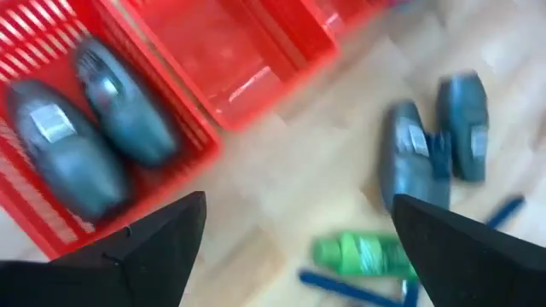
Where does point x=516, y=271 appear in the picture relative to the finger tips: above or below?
Below.

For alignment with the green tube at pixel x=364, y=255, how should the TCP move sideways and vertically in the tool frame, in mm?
Right 63 mm; down 97 mm.

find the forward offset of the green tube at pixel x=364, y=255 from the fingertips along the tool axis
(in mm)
88 mm.

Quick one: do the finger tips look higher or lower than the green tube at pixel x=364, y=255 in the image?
Higher.

